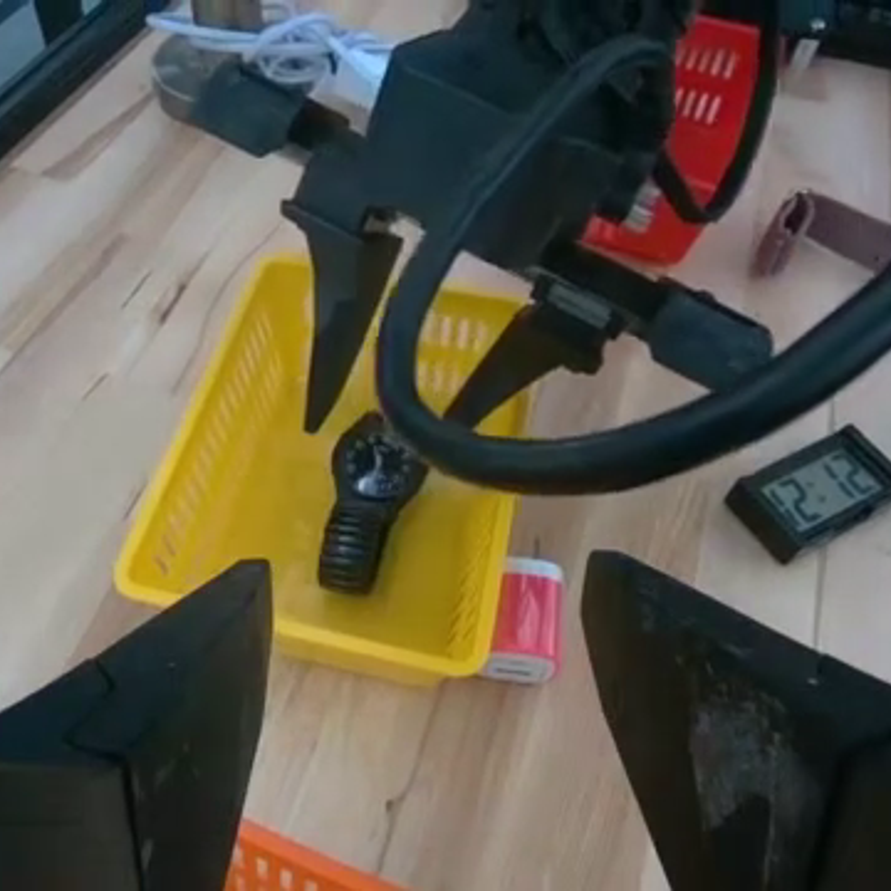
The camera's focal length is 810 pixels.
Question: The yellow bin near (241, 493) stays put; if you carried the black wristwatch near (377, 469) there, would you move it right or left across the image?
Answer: Left

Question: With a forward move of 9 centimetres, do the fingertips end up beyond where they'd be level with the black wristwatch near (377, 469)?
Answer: No

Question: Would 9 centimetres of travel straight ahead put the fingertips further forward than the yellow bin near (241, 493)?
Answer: No

